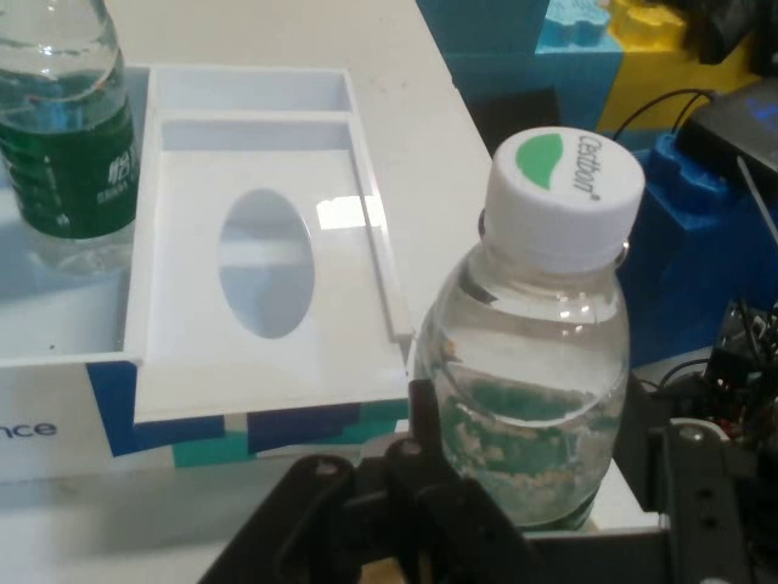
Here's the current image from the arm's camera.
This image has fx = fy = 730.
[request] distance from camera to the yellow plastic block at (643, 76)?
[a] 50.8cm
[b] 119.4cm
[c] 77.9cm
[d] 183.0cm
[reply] [b] 119.4cm
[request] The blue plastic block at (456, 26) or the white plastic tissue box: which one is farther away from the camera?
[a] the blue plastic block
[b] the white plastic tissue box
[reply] [a] the blue plastic block
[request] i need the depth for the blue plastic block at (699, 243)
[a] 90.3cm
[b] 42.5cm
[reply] [a] 90.3cm
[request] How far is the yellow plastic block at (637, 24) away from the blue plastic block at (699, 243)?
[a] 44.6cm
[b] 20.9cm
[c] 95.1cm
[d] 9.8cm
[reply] [a] 44.6cm
